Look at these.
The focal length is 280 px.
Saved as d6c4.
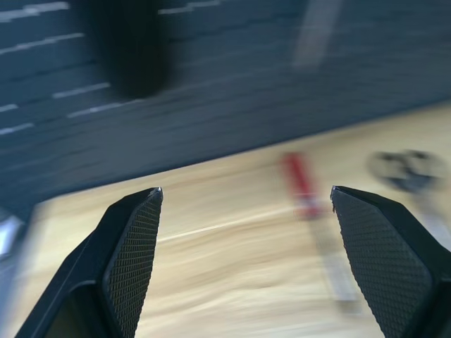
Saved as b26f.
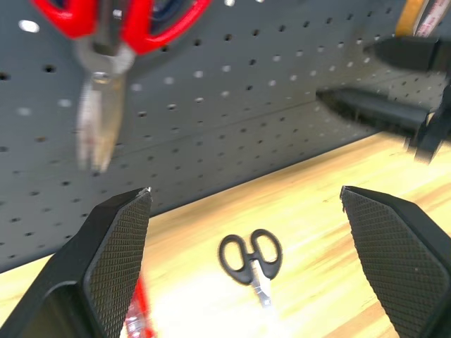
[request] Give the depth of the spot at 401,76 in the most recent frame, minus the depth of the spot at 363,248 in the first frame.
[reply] 27.6 cm.
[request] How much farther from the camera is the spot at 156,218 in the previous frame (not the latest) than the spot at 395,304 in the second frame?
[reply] 2.9 cm.
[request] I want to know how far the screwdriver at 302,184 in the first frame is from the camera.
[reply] 33.0 cm.
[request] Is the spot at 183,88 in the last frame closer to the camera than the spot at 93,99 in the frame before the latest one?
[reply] Yes.
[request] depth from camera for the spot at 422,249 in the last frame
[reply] 6.2 cm.
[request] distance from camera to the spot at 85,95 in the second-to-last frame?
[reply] 30.0 cm.
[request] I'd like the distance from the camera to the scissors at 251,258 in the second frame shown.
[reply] 29.2 cm.
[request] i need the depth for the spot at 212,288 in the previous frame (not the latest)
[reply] 27.4 cm.
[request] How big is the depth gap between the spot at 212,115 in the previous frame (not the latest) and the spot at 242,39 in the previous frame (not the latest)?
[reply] 7.8 cm.
